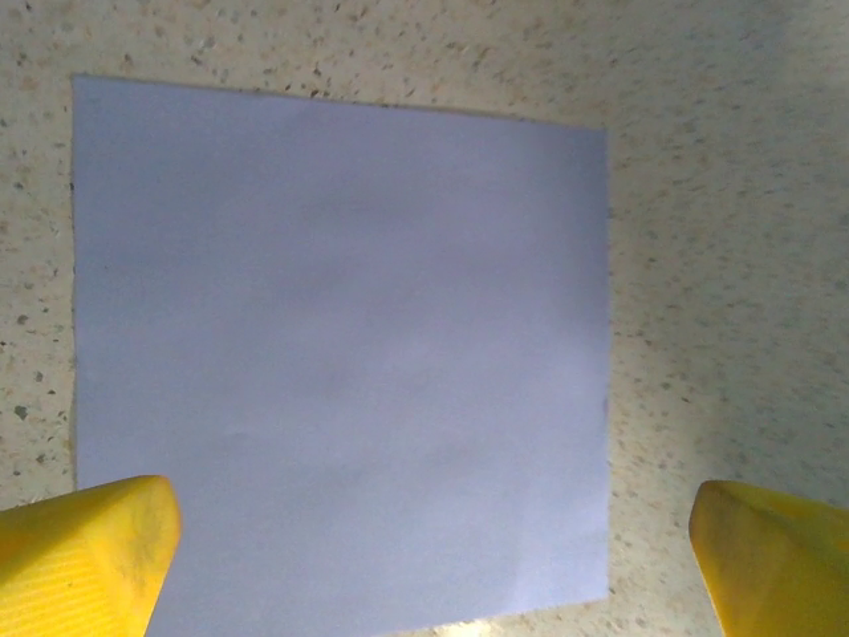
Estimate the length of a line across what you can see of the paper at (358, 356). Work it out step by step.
Actual span ~ 19.4 cm
Endpoints: (77, 356), (606, 356)
Span in pixels = 606 - 77 = 529 px
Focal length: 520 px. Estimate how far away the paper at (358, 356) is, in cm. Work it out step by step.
Distance = focal length * actual span / span in pixels = 520 * 19.4 / 529 = 19.1 cm
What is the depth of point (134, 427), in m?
0.168
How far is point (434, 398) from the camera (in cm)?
19.5
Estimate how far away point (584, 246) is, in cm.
21.2
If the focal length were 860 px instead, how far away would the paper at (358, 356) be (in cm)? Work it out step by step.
Distance = focal length * actual span / span in pixels = 860 * 19.4 / 529 = 31.5 cm
